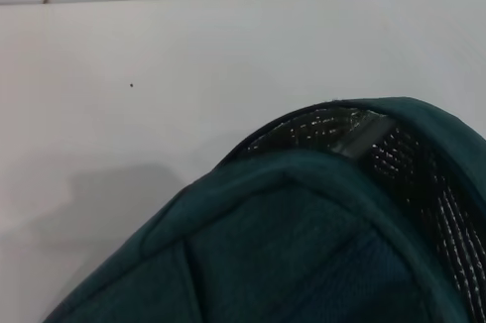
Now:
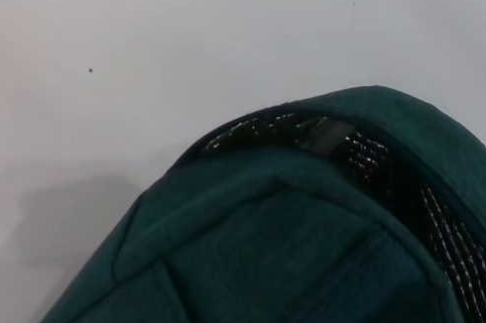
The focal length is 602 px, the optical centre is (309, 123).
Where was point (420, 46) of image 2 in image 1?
[447, 72]
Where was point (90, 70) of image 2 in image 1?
[132, 86]
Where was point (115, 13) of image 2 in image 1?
[157, 30]
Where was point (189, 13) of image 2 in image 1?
[227, 32]
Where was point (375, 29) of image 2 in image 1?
[404, 54]
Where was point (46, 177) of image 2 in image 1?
[86, 189]
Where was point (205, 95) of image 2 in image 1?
[239, 114]
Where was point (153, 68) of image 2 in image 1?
[190, 86]
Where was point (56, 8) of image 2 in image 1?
[102, 24]
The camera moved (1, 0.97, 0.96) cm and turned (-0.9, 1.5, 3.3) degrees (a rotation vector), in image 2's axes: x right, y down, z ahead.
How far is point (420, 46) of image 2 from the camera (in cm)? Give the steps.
Same point in image 1: (447, 72)
Lens distortion: small
Corrected for the turn = (447, 72) rotated by (0.9, -1.5, -3.3) degrees = (427, 55)
Shift in y = 55 - 46 = 9 px, too small to triangulate
Depth ~ 63.5 cm
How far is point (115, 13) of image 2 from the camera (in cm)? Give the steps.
Same point in image 1: (157, 30)
Lens distortion: small
Corrected for the turn = (157, 30) rotated by (0.9, -1.5, -3.3) degrees = (134, 29)
Shift in x = 134 - 115 = 19 px
Pixels from centre = 134 - 309 = -175 px
Depth = (focal length * move right - pixels from centre * move ahead) / shift = (602 * 1 - (-175) * 0.96) / 19 = (602 - (-168)) / 19 = 770 / 19 = 40.5 cm
